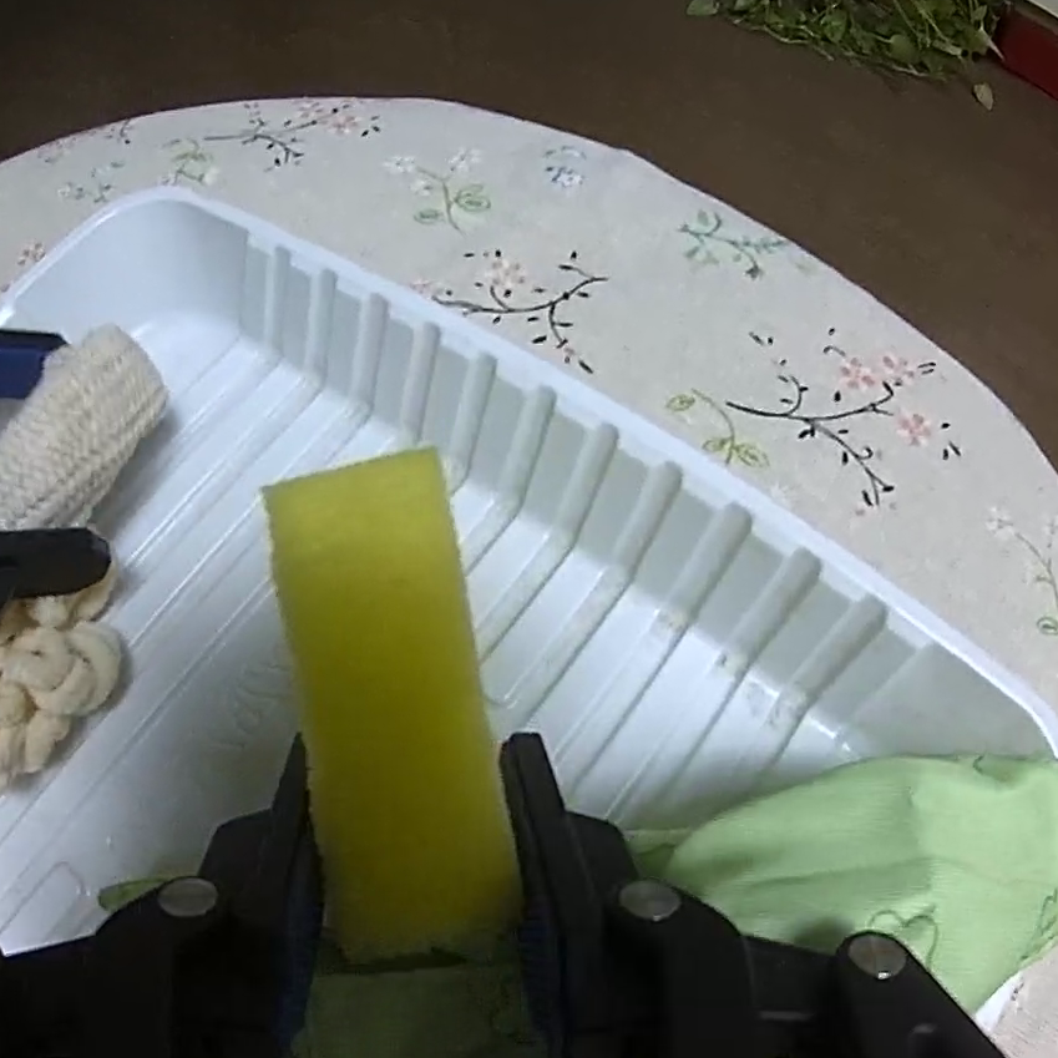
Between the white ribbed plastic tray at <666, 548> and the green cloth at <890, 860>, the nearer to the camera turns out to be the green cloth.
In the comparison between the yellow sponge at <385, 686> and the beige woven pouch at <67, 436>, the closer to the camera is the yellow sponge.
Along the camera's viewing axis, the pale floral tablecloth at <790, 324> is 18 centimetres out.
Width-wise, the yellow sponge at <385, 686> comes in at 2 centimetres.
